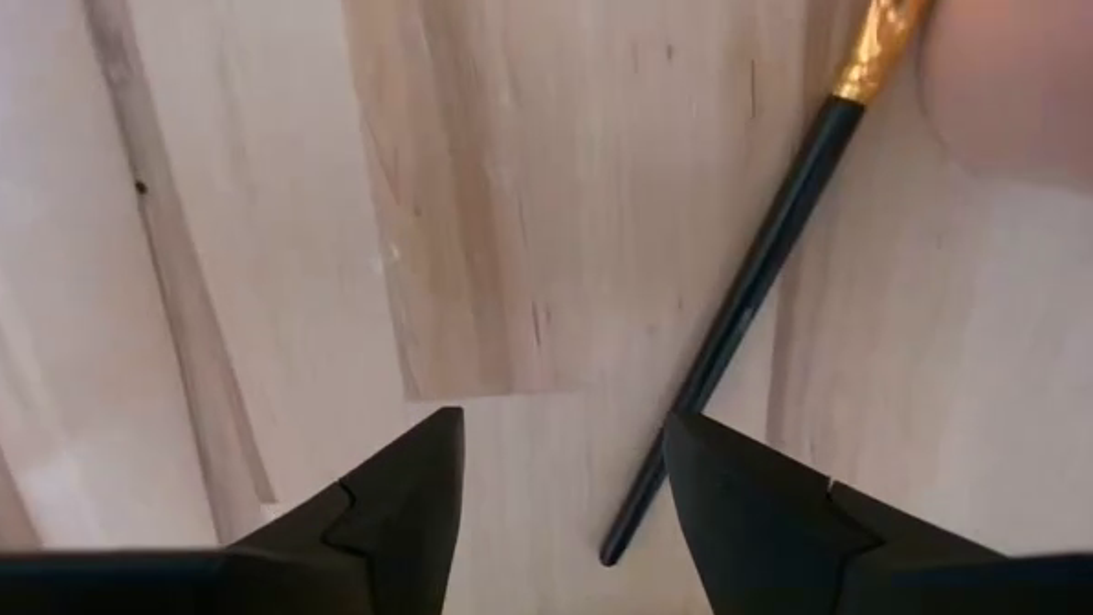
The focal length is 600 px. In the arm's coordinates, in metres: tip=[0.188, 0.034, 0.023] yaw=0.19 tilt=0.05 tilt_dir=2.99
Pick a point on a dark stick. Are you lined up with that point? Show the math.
Dark stick: pixel (833, 125)
Spot straight below the gripper: (564, 364)
Offset right in the picture ≈ 0.054 m
Offset up in the picture ≈ 0.056 m
Picture right, in the arm's axes = (cos(yaw), sin(yaw)) = (cos(0.19), sin(0.19)) = (0.982, 0.189)
Picture up, in the arm's axes = (-sin(yaw), cos(yaw)) = (-0.189, 0.982)
Move = offset right × picture right + offset up × picture up = 0.054 × (0.982, 0.189) + 0.056 × (-0.189, 0.982) = (0.042, 0.065) m
Target = tip + move = (0.188, 0.034) + (0.042, 0.065) = (0.230, 0.099) m
Distance to move = √(0.042² + 0.065²) = 0.077 m
Lined up (within 0.02 m)? 0.077 ≥ 0.02, so no
